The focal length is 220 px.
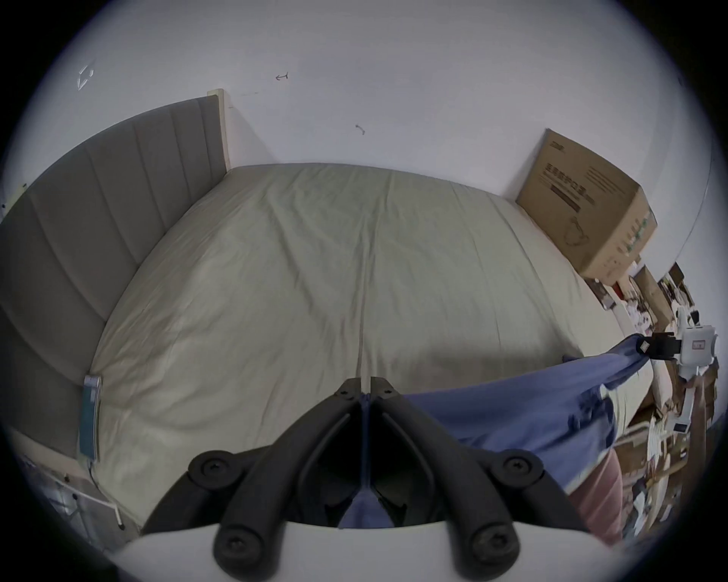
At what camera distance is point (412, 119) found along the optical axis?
0.69 m

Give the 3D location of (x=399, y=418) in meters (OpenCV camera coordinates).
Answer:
(0.013, 0.048, 0.072)

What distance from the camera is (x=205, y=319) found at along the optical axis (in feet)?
0.95

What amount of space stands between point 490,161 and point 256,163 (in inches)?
43.67

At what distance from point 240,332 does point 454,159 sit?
1055 millimetres

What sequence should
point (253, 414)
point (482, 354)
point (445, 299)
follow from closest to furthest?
point (253, 414) < point (482, 354) < point (445, 299)

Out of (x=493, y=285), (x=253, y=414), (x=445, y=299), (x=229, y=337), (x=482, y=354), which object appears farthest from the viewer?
(x=493, y=285)

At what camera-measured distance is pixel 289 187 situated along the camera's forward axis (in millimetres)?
611

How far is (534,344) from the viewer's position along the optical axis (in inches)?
13.60

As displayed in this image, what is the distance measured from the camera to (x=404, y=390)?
0.886ft

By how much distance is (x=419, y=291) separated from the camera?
392 millimetres

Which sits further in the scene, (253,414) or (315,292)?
(315,292)

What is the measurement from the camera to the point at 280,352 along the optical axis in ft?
0.92

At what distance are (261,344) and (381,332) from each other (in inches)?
7.08

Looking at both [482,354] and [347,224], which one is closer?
[482,354]

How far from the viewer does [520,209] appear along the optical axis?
0.88 metres

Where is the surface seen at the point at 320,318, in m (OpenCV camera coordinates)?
(-0.067, 0.041, 0.326)

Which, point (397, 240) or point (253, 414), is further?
point (397, 240)

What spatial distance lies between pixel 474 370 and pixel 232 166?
1.14 meters

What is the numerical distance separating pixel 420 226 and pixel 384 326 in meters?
0.33

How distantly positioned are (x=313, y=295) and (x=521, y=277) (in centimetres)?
52.8

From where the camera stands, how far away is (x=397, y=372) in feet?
0.94

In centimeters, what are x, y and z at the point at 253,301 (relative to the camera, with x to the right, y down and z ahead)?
(-18.3, 1.5, 32.9)
